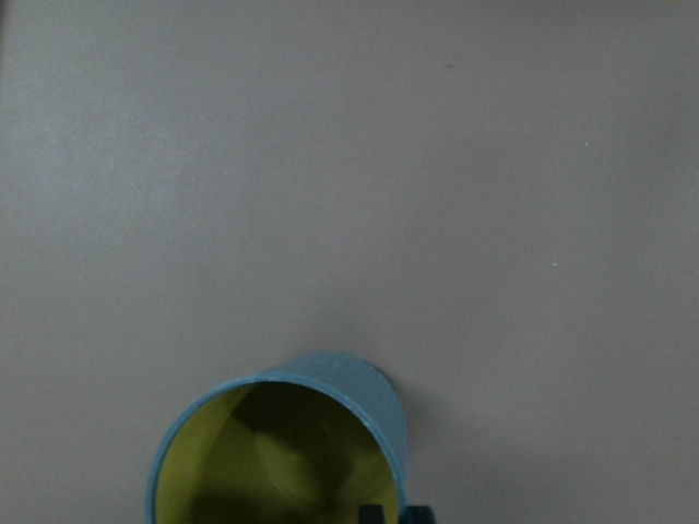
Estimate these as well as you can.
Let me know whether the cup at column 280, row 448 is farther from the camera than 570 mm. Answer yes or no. no
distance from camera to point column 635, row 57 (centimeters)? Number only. 25.2
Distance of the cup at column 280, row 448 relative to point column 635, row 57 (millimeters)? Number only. 260
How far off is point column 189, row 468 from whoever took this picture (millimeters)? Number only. 187
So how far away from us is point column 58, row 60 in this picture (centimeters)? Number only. 28.7
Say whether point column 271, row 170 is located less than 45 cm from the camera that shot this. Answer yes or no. yes
